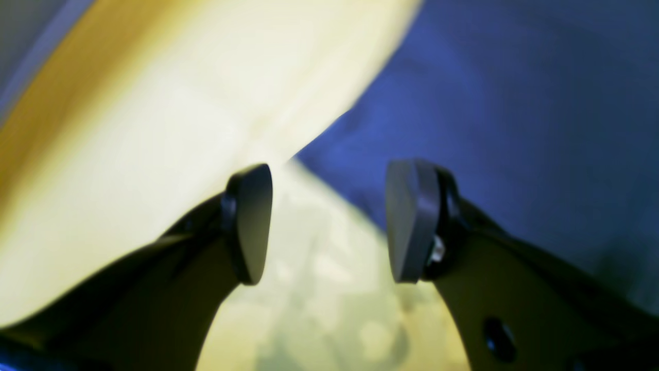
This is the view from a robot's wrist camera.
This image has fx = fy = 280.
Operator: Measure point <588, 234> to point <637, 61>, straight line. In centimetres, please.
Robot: 14.1
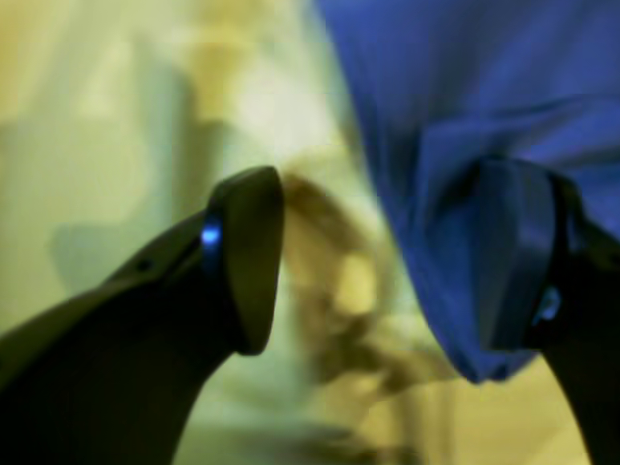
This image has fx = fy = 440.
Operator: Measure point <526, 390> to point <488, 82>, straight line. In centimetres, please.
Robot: 12.8
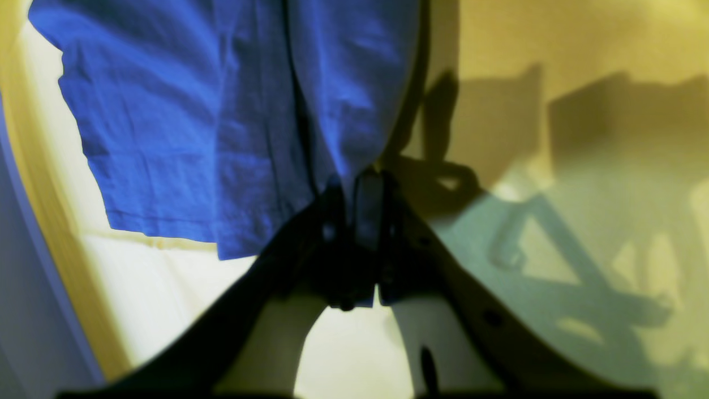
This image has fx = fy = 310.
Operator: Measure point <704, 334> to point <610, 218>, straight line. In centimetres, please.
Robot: 5.8
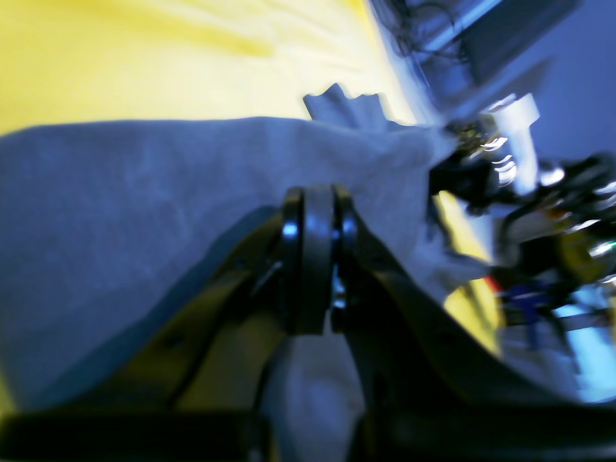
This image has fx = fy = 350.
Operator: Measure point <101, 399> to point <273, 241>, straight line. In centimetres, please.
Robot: 5.5
